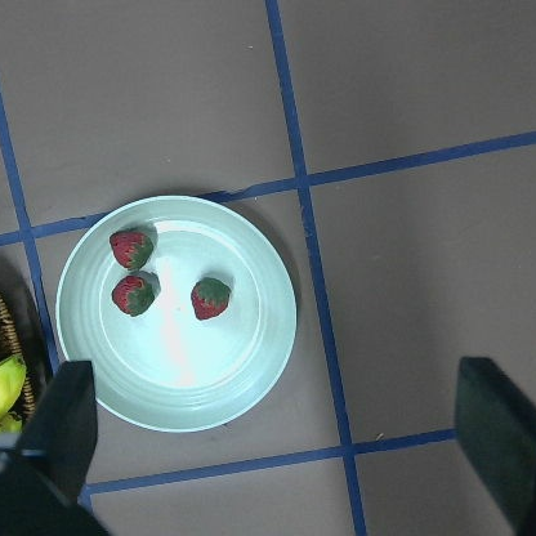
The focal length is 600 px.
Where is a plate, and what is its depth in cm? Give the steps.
Location: (235, 376)
Edges: (105, 217), (249, 409)
Apparent span = sqrt((249 - 105)^2 + (409 - 217)^2) = 240 px
Physical span: about 19.9 cm
Distance from the camera = focal length * physical span / apparent span = 600 * 19.9 / 240 = 49.8 cm
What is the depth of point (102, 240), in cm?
49.9
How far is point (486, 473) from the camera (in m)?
0.127
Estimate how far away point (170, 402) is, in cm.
51.5
